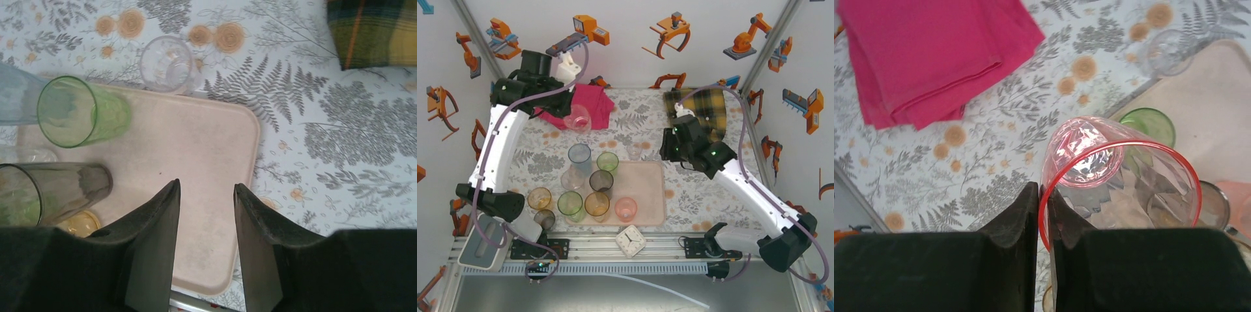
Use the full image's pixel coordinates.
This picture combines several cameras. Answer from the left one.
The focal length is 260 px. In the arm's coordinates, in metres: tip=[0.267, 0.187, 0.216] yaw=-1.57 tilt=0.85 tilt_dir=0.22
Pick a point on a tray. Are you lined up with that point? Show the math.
Tray: at (194, 143)
Spot straight below the gripper: (245, 163)
Offset right in the picture: about -0.069 m
Offset up in the picture: about 0.026 m
Picture right, in the arm's axes = (cos(yaw), sin(yaw)) = (cos(-1.57), sin(-1.57)) = (0.001, -1.000)
Picture up, in the arm's axes = (-sin(yaw), cos(yaw)) = (1.000, 0.001)
Move = offset right * picture right + offset up * picture up = -0.069 * (0.001, -1.000) + 0.026 * (1.000, 0.001) = (0.026, 0.069) m
Goal = tip + move = (0.267, 0.187) + (0.026, 0.069) = (0.293, 0.256) m
Length of the move = sqrt(0.026^2 + 0.069^2) = 0.074 m
Lined up (within 0.02 m)? 0.074 >= 0.02, so no
